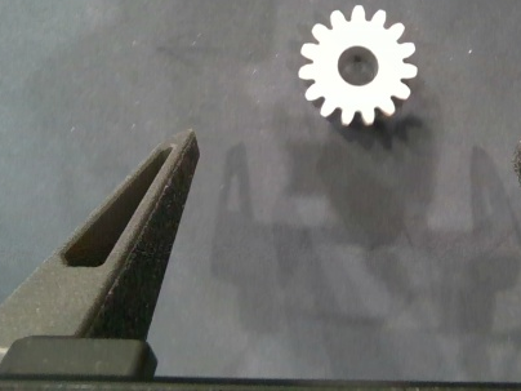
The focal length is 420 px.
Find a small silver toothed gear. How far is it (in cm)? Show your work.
Location: (360, 34)
Edge pixels: (324, 100), (400, 23)
Size in pixels = sqrt((400 - 324)^2 + (100 - 23)^2) = 108 px
True size ≈ 3.8 cm
Depth = focal length * true size / size in pixels = 420 * 3.8 / 108 = 14.8 cm
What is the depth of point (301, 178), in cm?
17.8
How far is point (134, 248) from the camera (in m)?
0.083
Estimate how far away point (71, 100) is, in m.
0.178
